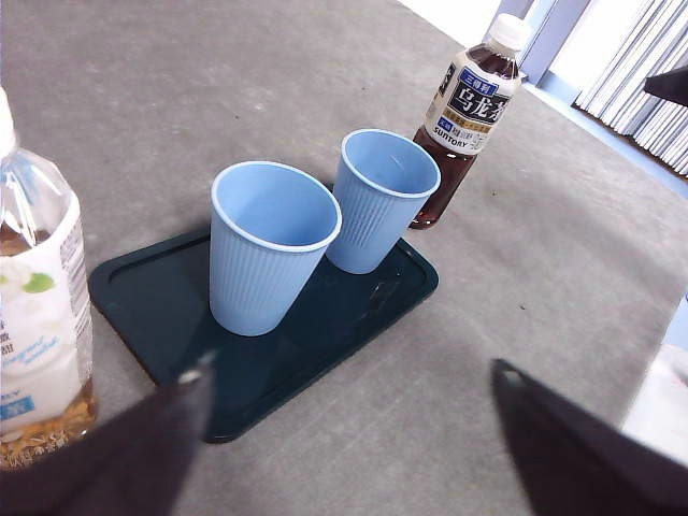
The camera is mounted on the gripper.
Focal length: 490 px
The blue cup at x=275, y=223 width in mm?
About 74 millimeters.
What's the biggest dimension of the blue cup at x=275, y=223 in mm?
About 121 millimeters.
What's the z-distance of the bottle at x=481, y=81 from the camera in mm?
About 409 millimeters.
